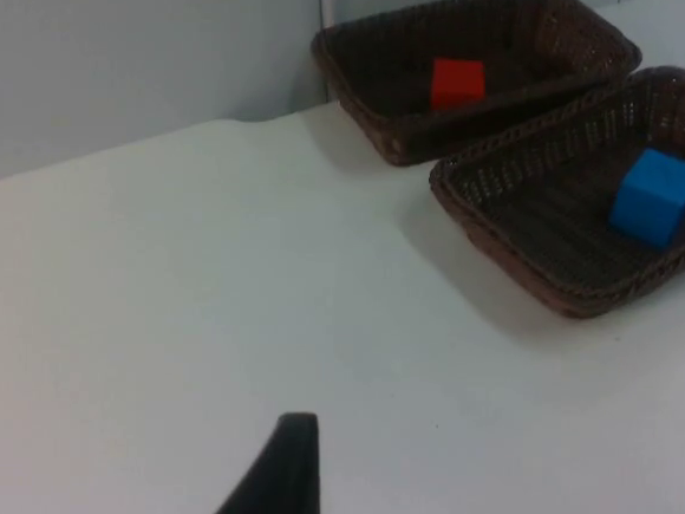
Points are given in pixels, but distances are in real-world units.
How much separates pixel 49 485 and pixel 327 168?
0.374 metres

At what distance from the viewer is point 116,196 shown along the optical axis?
69.0 centimetres

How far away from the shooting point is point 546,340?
1.802ft

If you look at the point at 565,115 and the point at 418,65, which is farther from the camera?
the point at 418,65

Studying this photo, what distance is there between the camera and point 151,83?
28.22 inches

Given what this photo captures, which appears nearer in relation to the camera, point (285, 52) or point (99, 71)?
point (99, 71)

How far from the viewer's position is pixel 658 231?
58.5cm

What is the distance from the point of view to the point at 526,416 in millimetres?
504

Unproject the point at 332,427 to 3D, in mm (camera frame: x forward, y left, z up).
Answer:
(503, 7, -118)

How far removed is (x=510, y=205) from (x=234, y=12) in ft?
1.062

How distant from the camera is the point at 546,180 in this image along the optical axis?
2.155 ft

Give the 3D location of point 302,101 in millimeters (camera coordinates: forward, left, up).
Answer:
(810, 44, 174)

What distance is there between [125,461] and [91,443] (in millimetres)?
30

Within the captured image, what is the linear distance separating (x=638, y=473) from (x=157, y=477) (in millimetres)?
313

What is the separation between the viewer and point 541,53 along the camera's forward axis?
2.618 feet

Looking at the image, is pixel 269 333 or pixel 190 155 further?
pixel 190 155

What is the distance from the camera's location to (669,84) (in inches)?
26.79
